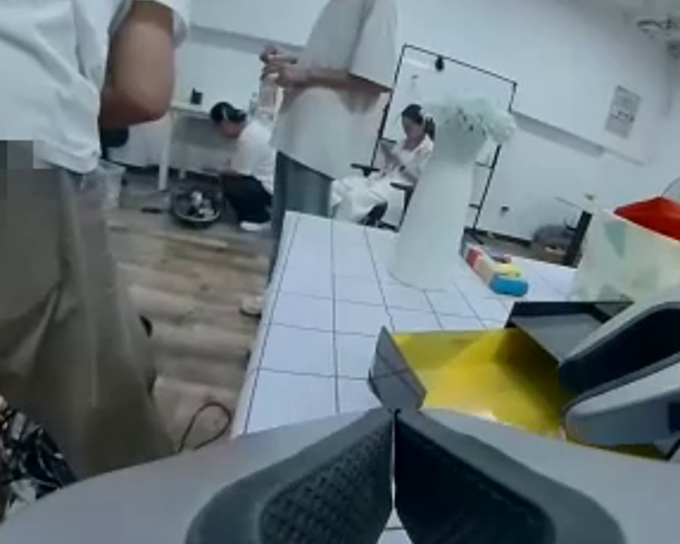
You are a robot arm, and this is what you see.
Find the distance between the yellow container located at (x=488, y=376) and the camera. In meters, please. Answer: 0.349 meters, roughly.
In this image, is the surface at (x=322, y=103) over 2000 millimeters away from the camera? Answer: no
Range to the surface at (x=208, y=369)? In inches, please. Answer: The camera is 53.3 inches from the surface at (x=208, y=369).
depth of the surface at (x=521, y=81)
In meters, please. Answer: The camera is 2.988 meters from the surface at (x=521, y=81).
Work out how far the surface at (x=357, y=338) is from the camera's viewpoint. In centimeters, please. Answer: About 37.9 centimeters from the camera.
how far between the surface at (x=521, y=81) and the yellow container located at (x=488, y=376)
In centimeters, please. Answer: roughly 370.1 centimeters
